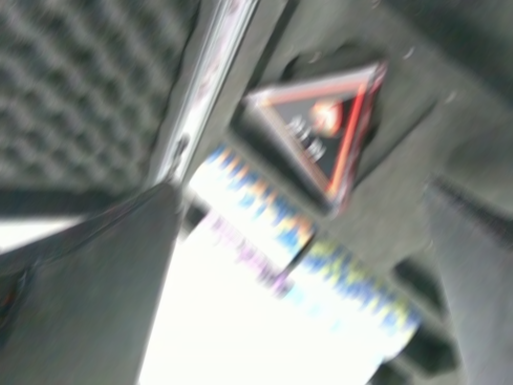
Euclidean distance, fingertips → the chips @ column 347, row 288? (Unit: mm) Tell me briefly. It measures 84 millimetres.
